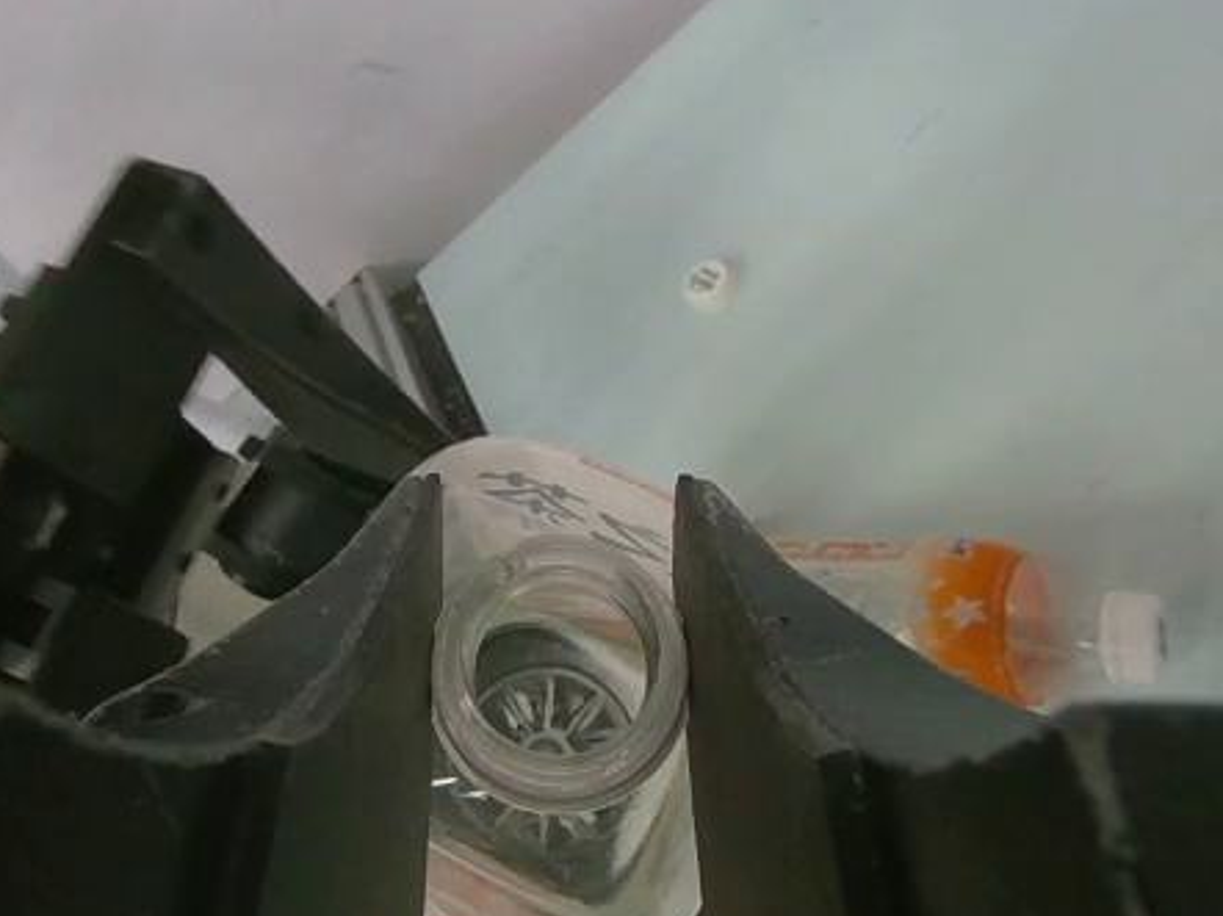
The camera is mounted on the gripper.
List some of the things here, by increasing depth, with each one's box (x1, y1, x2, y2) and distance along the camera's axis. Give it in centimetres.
1. white bottle cap: [1098, 592, 1168, 686]; 36.7 cm
2. white bottle cap: [681, 260, 736, 315]; 63.8 cm

